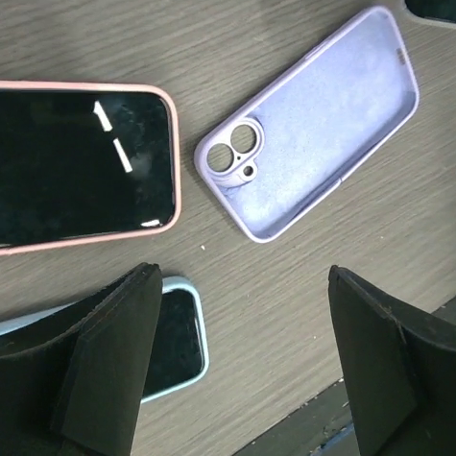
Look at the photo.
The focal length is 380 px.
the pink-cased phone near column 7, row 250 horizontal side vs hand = Left.
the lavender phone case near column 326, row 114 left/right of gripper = Right.
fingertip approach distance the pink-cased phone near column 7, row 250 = 2.2 cm.
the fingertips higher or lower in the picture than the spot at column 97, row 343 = Higher.
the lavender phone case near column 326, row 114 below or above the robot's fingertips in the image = Above.
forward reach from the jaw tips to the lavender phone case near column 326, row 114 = 12.4 cm.
